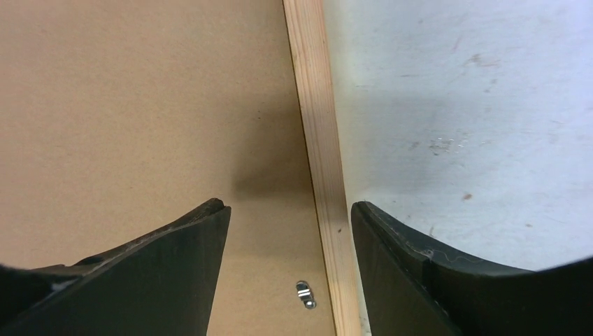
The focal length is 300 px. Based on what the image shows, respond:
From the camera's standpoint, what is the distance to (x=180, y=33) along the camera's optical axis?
140 mm

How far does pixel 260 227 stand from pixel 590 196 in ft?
0.591

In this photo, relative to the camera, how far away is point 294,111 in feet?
0.486

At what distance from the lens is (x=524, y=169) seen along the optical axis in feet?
0.517

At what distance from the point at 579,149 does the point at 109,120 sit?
9.56 inches

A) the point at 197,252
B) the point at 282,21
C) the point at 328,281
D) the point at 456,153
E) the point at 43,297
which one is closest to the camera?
the point at 43,297

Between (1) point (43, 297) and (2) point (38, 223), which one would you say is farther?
(2) point (38, 223)

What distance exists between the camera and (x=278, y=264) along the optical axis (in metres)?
0.180

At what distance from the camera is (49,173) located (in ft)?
0.573

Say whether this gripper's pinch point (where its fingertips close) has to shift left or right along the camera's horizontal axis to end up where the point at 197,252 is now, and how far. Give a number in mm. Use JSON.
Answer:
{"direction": "left", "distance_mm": 31}

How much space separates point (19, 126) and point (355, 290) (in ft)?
0.689

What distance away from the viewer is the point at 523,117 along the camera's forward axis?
0.147 metres

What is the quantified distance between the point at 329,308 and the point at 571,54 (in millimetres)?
181

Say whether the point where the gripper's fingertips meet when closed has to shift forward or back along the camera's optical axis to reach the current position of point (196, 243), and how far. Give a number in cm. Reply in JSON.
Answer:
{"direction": "back", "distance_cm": 4.5}

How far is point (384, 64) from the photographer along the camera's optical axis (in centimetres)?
14.1

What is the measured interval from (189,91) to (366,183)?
0.339ft

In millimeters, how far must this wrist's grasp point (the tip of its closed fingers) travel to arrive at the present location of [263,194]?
21

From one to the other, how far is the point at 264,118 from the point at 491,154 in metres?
0.118

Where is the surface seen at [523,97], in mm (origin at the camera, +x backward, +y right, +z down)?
(-143, 110, -33)

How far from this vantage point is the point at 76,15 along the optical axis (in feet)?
0.461

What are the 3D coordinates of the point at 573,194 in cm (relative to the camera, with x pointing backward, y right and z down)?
(-16.2, 15.1, 1.4)

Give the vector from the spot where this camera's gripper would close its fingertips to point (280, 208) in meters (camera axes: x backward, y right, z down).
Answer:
(-0.018, -0.005, 0.004)

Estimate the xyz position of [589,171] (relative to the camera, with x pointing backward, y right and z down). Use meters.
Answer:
(-0.156, 0.154, 0.002)

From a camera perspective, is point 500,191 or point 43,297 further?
point 500,191

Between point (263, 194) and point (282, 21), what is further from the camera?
point (263, 194)

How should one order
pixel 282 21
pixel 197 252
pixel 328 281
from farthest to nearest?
pixel 328 281
pixel 282 21
pixel 197 252

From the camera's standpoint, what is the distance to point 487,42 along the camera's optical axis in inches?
5.30
